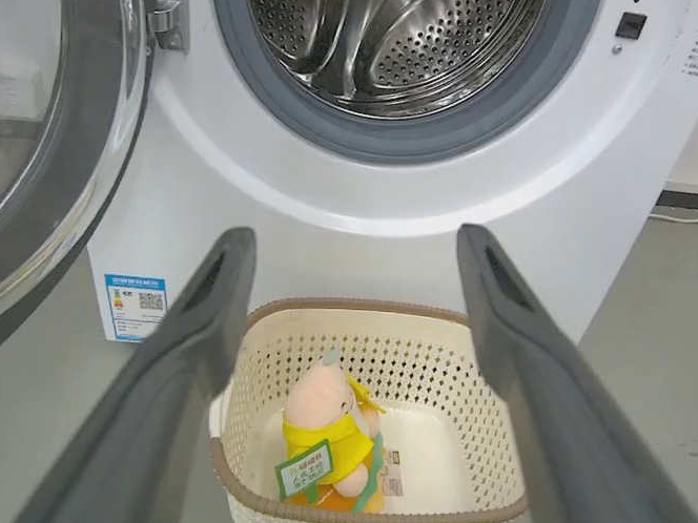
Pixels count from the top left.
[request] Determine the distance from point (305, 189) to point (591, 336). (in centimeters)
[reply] 54.7 centimeters
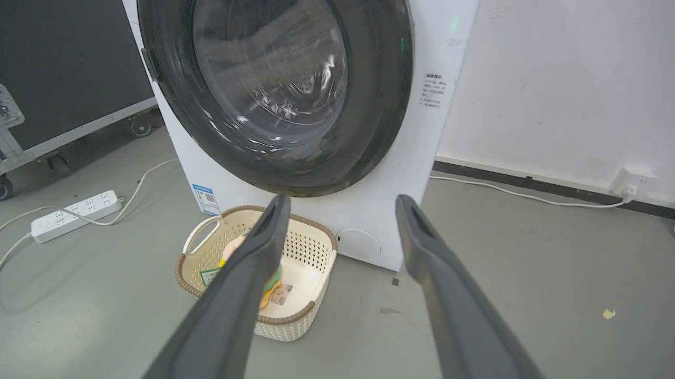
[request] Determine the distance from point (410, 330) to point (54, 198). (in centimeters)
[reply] 125.5 centimeters
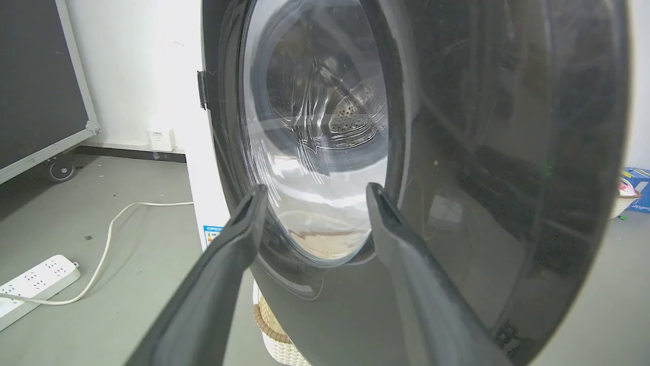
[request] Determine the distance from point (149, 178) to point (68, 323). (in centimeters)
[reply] 61.5 centimeters
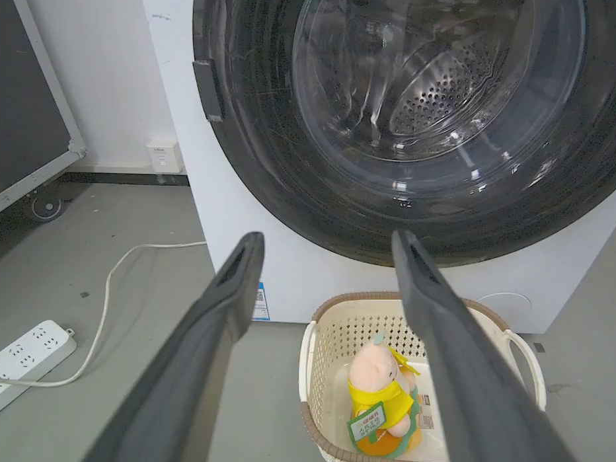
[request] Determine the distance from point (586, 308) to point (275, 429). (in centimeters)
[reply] 67.8 centimeters
